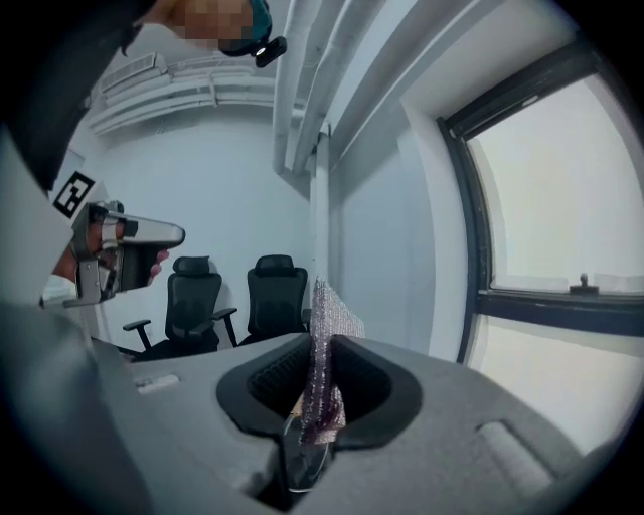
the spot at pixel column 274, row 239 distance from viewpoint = 54.1 in
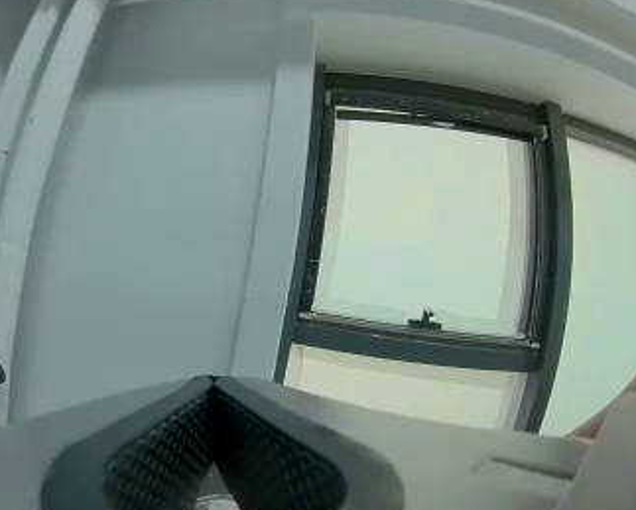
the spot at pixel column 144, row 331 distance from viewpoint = 26.0 in
